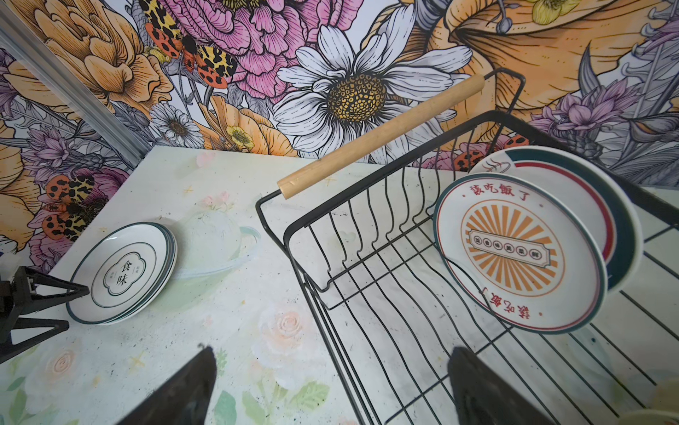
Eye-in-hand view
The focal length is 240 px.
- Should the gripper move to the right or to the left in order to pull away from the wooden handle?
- Right
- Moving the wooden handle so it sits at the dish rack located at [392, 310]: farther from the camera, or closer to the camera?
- Farther
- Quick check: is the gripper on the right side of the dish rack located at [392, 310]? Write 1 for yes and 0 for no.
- 0
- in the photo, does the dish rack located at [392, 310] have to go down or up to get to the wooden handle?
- Up
